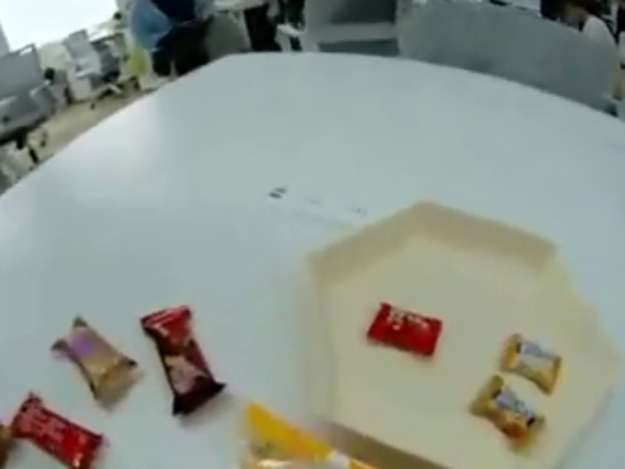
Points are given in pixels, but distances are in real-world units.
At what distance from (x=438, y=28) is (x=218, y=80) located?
50.2 cm

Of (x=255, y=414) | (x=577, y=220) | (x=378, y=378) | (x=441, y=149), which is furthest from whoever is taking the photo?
(x=441, y=149)

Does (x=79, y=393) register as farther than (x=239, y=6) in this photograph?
No

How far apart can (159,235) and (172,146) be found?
0.701 feet

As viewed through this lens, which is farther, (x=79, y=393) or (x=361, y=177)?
(x=361, y=177)

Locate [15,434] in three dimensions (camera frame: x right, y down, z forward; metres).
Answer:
(-0.201, 0.127, 0.185)

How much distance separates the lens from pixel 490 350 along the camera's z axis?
22.8cm

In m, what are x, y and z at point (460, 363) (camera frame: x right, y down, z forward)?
(0.094, 0.075, 0.223)

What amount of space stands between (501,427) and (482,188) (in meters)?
0.258

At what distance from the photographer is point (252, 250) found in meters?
0.325

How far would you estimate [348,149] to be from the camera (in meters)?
0.456

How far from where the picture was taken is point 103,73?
11.731ft

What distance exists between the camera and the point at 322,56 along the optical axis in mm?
848

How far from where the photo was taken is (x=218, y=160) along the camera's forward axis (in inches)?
18.20

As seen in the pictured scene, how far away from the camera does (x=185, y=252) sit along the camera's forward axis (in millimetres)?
330

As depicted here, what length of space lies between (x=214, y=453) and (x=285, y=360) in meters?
0.074

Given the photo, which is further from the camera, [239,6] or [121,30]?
[121,30]

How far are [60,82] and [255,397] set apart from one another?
16.523ft

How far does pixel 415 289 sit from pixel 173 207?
25.4 centimetres

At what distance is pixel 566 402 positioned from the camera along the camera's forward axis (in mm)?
192

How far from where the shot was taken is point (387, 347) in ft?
0.771

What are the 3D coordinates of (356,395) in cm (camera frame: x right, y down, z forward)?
(2.6, 8.9, 20.9)

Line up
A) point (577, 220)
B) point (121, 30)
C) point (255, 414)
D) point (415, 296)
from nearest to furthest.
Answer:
point (255, 414) → point (415, 296) → point (577, 220) → point (121, 30)
